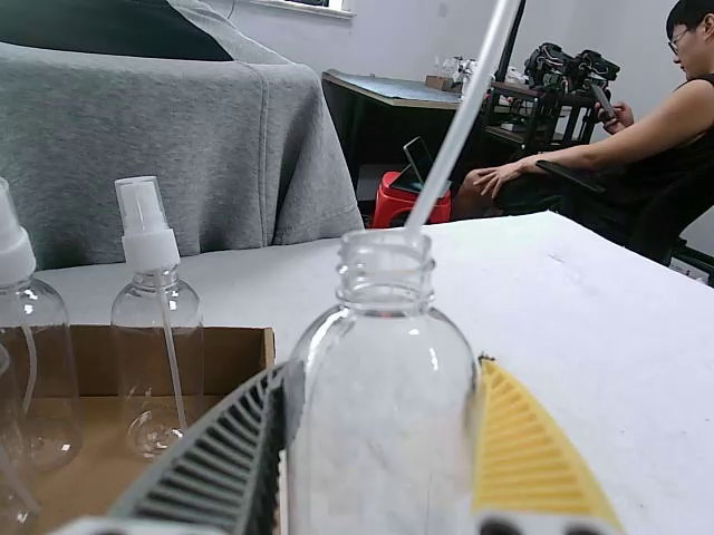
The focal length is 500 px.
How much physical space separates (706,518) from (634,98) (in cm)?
240.0

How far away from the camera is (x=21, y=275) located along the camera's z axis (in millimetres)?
217

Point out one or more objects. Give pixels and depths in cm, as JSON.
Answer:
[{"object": "capped bottle", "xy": [152, 323], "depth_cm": 25.0}, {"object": "grey cloth", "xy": [167, 145], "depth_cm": 42.3}, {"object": "low box", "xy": [223, 346], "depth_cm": 32.8}]

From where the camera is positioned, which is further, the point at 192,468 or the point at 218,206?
the point at 218,206

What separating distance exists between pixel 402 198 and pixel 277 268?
3.614ft

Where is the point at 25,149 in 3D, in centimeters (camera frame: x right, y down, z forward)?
(-25.2, -9.1, 38.2)

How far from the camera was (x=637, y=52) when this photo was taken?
2203mm

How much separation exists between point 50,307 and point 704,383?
44.4 centimetres

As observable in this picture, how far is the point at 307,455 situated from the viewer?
4.10 inches

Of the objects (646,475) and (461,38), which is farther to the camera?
(461,38)

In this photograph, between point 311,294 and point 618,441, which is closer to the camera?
point 618,441

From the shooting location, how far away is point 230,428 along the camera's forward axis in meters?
0.094

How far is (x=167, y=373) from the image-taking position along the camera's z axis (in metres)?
0.264

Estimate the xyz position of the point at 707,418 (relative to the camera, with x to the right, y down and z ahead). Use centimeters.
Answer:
(24.5, 10.4, 35.2)

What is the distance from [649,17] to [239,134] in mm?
2367

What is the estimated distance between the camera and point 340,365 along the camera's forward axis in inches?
4.01

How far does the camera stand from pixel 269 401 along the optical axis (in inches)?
4.05

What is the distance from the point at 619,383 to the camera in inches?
14.78
